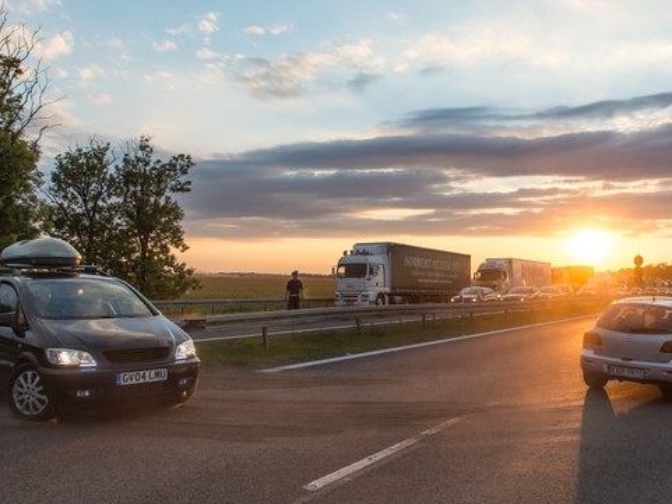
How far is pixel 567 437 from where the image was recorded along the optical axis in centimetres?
681

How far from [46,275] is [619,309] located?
8.07 m

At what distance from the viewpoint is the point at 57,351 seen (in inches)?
277

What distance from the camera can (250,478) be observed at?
5307 millimetres

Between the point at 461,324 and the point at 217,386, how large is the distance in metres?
15.8

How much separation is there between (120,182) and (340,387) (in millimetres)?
33076

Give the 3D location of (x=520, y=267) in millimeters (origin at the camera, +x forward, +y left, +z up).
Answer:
(50314, -13970, -1166)

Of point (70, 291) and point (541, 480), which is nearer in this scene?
point (541, 480)

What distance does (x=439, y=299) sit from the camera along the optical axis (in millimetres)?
45217

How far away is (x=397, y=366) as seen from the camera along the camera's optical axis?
1260 centimetres

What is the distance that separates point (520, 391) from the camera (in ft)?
31.8

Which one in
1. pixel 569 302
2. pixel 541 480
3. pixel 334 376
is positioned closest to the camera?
pixel 541 480

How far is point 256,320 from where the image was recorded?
14.5 metres

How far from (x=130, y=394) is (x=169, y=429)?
1.82 ft

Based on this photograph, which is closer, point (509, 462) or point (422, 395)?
point (509, 462)

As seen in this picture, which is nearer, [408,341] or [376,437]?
[376,437]

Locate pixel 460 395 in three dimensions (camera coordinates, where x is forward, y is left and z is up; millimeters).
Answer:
(9348, -1745, -2018)

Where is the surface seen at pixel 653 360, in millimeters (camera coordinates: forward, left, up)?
(9108, -4383, -1507)

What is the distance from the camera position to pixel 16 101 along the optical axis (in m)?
31.3

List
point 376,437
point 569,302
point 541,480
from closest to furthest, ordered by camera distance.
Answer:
1. point 541,480
2. point 376,437
3. point 569,302

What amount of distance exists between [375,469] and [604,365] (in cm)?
533

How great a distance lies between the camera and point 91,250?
3876 cm

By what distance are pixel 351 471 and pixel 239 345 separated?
9642mm
